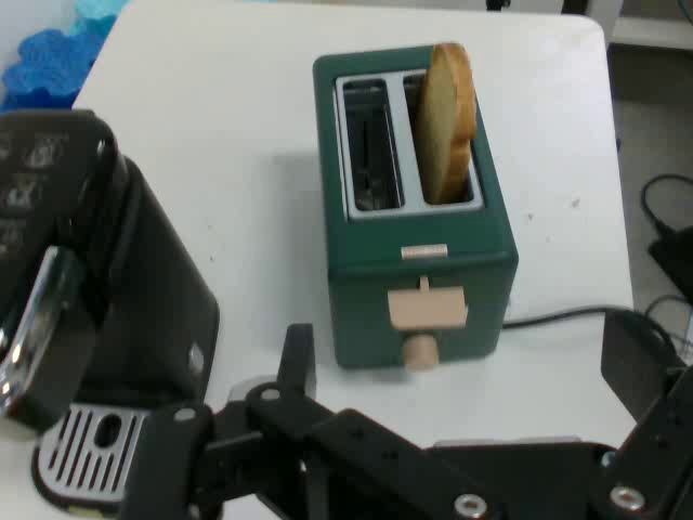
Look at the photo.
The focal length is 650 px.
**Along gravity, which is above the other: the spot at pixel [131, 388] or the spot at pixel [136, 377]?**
The spot at pixel [136, 377] is higher.

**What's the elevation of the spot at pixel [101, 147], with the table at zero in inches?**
Its height is 9.2 inches.

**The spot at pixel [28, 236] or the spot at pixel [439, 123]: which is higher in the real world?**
The spot at pixel [28, 236] is higher.

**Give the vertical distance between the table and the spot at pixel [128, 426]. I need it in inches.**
It's 1.4 inches up.

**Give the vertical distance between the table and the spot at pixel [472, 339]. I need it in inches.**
It's 1.8 inches up.

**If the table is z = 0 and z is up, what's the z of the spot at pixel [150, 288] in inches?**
Its height is 5.7 inches.

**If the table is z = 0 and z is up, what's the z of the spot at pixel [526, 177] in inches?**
It's 0.0 inches up.

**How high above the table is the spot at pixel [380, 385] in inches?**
Its height is 0.0 inches.

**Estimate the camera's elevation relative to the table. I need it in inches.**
It's 20.1 inches up.

